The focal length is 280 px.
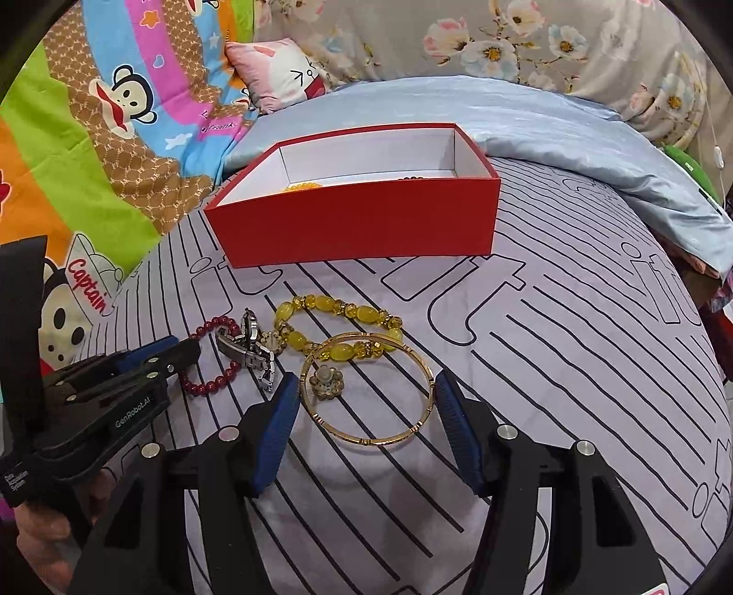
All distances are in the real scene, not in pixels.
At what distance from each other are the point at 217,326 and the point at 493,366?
0.642 feet

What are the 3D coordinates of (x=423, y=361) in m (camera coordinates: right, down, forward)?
(0.031, 0.030, 0.155)

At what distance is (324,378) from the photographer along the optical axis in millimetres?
155

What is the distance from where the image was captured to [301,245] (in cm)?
21.6

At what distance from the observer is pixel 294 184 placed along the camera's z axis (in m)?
0.353

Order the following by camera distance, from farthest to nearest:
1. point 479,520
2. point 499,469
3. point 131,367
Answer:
point 131,367, point 479,520, point 499,469

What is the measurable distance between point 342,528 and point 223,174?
56.9cm

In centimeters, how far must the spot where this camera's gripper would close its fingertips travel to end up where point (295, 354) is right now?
6.6

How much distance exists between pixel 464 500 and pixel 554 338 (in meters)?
0.111

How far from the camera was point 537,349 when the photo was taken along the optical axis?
148 mm

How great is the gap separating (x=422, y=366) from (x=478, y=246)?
107 mm

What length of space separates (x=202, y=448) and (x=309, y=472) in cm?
7.5

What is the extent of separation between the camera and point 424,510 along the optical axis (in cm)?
10.5

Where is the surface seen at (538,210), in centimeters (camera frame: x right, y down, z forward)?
(17.3, -9.9, 24.0)

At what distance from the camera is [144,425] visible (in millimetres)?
90

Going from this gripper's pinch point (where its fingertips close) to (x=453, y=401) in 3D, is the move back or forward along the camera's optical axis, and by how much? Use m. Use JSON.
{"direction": "back", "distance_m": 0.031}

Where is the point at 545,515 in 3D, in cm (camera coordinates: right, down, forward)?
(8.5, 9.9, 8.8)

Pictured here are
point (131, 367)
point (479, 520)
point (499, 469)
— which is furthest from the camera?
point (131, 367)

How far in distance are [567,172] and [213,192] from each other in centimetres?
56.7

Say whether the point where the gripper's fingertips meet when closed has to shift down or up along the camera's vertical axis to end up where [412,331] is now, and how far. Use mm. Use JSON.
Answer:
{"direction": "up", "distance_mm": 22}

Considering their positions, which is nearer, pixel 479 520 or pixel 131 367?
pixel 479 520

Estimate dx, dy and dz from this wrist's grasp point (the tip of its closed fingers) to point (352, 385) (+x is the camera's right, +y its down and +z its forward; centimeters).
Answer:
(-1.0, 0.7, 2.6)

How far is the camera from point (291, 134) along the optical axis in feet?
1.438

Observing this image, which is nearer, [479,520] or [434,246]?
[479,520]

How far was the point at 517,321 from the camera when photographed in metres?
0.164

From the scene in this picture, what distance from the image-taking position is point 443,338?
16.6 cm
